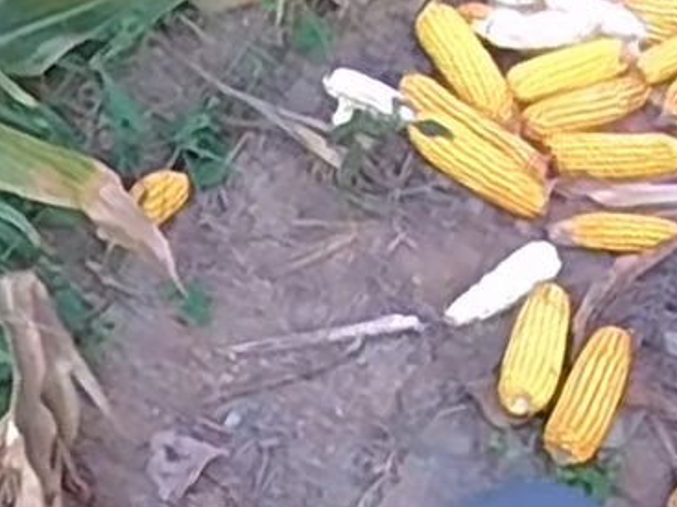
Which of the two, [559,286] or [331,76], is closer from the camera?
[559,286]

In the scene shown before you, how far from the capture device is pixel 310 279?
4.486 ft

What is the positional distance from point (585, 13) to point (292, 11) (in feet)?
1.28

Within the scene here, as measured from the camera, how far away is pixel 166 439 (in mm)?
1197

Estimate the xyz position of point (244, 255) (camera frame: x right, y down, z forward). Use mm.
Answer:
(-103, 2, 1393)

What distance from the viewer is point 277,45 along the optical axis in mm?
1617

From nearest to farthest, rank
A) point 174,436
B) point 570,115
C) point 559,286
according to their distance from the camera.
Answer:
point 174,436 → point 559,286 → point 570,115

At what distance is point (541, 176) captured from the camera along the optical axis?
150.0 cm

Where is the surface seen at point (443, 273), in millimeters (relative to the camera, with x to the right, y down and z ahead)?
(116, 22, 1397)

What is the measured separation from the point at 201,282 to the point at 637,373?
463mm

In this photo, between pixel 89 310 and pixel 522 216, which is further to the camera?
pixel 522 216

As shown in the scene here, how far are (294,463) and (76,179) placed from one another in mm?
355

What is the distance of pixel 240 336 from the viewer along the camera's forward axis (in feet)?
4.32

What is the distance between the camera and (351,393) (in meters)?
1.27

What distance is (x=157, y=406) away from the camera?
4.023 ft

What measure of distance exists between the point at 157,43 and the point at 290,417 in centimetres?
52.7

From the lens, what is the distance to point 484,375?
130.7 cm

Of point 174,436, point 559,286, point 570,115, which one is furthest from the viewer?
point 570,115

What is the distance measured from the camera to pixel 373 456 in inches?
47.92

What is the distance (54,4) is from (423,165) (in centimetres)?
47.2

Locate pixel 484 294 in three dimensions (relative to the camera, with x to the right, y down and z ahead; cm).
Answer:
(15.6, 4.4, 136.2)

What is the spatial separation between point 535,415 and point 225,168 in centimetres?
46.1

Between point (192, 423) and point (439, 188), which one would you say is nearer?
point (192, 423)
